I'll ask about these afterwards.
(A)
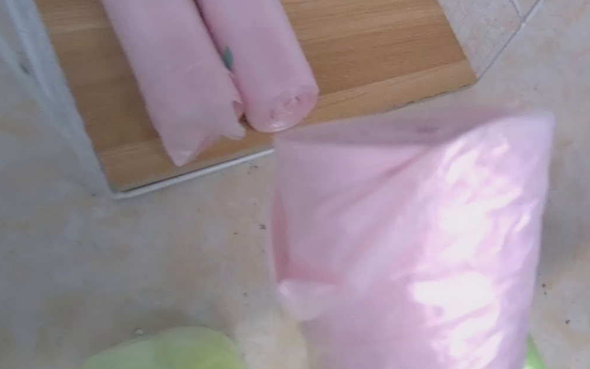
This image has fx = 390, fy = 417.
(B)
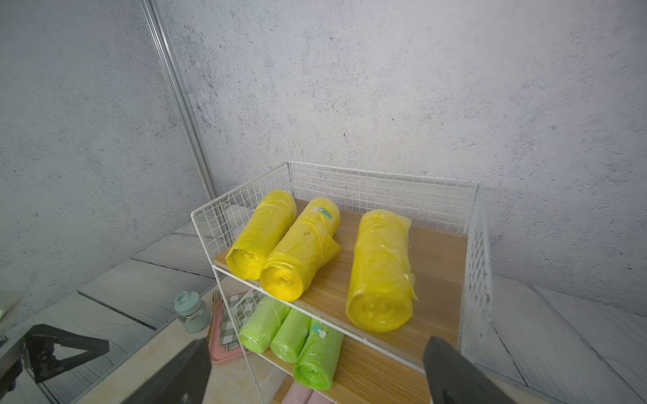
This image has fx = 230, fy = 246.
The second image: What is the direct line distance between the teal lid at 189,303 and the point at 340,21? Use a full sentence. The 3D distance between the teal lid at 189,303 and the point at 340,21 comes to 28.9in.
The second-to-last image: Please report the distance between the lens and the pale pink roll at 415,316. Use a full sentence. The pale pink roll at 415,316 is at a depth of 2.3in.
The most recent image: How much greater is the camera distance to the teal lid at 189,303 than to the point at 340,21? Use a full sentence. The teal lid at 189,303 is more remote from the camera than the point at 340,21 by 10.0in.
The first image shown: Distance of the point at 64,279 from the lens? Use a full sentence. The point at 64,279 lies at roughly 10.1in from the camera.
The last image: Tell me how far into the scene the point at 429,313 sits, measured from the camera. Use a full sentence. The range from the camera to the point at 429,313 is 8.4in.
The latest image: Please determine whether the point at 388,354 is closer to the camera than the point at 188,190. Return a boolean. True
